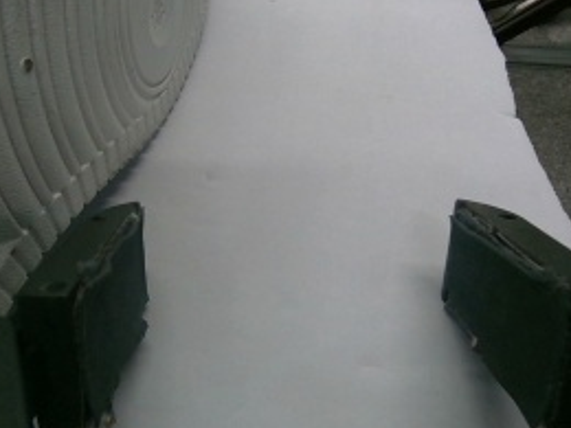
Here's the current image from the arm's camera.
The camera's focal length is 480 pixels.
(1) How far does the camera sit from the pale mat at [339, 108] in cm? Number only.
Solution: 15.2
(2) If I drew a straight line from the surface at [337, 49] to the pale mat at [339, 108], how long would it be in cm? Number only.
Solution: 3.1
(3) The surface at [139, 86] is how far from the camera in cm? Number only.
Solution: 12.4
